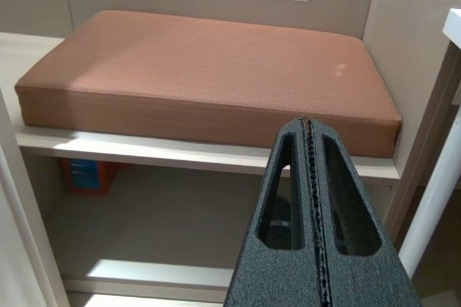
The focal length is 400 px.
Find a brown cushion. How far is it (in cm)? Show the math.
Pixel: (155, 75)
Edges: (35, 64), (388, 96)
Apparent span = √((388 − 35)² + (96 − 64)²) = 354 px
Real span ≈ 65.4 cm
Distance from the camera = focal length × real span / apparent span = 400 × 65.4 / 354 = 73.9 cm
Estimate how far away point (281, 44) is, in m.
0.913
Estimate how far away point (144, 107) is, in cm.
68.6
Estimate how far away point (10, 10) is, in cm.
101.1
